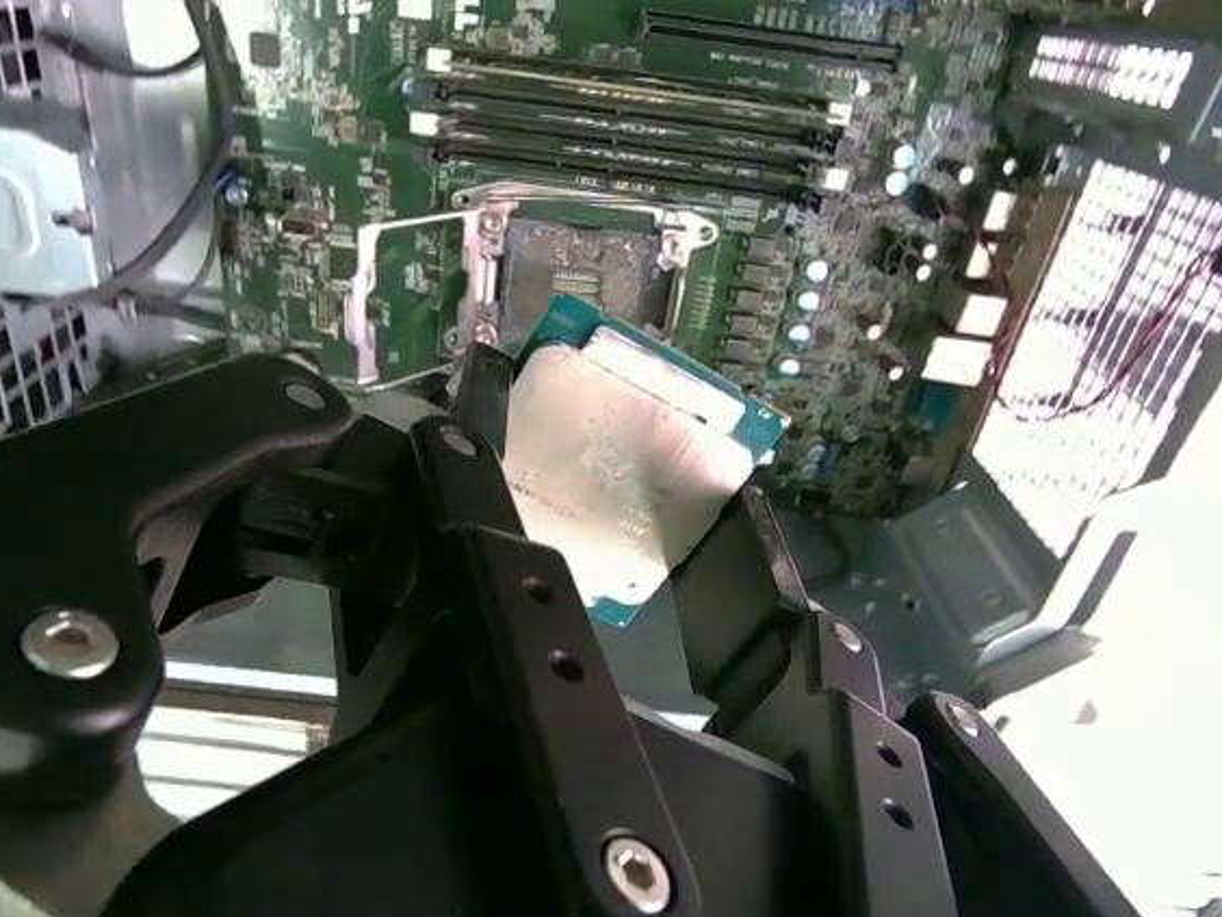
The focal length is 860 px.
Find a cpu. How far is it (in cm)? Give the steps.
Location: (627, 467)
Endpoints: (510, 403), (708, 529)
Size in pixels = sqrt((708 - 510)^2 + (529 - 403)^2) = 235 px
Actual size ≈ 4.3 cm
Distance = focal length * actual size / size in pixels = 860 * 4.3 / 235 = 15.7 cm
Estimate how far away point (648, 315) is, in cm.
35.1
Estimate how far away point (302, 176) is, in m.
0.326
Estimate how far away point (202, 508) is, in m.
0.092
